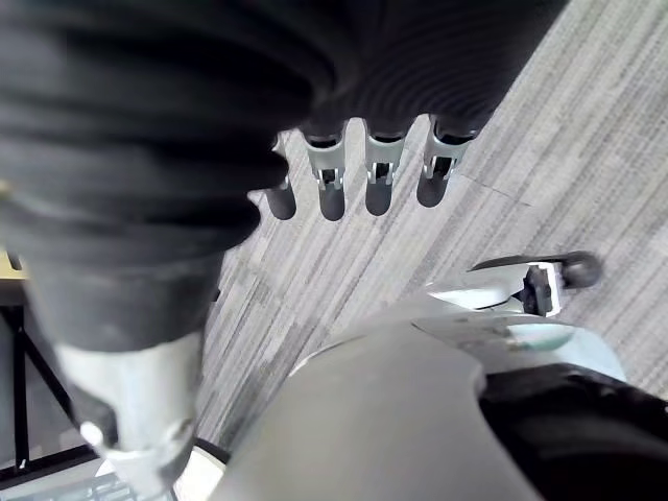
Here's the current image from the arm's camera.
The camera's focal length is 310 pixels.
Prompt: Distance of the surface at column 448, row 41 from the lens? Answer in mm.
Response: 61mm.

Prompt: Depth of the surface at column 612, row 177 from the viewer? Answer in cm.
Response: 48.0cm.

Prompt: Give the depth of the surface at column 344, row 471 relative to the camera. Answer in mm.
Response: 84mm.

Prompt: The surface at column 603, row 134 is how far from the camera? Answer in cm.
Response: 48.4cm.

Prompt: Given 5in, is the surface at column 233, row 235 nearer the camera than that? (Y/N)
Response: Y.

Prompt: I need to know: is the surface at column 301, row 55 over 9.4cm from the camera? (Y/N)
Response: N.

